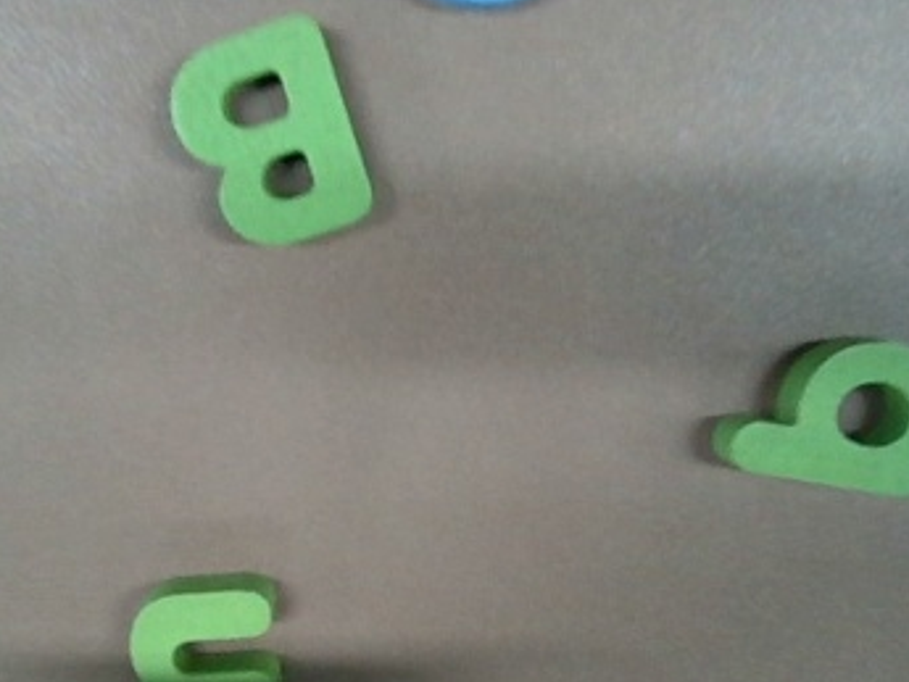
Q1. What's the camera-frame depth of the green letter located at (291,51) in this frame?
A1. 0.148 m, roughly.

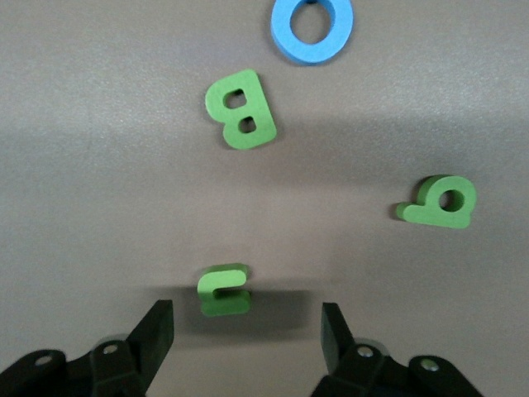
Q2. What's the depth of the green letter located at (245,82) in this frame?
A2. 0.134 m, roughly.

